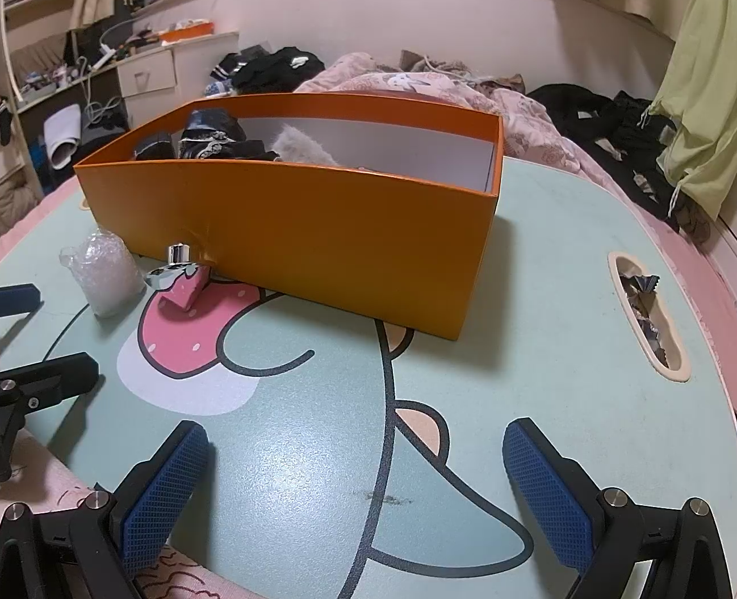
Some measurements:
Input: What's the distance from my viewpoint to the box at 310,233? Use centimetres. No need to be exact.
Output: 13
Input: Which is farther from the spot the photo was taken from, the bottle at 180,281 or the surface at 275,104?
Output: surface at 275,104
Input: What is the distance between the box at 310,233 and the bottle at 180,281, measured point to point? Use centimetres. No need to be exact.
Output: 7
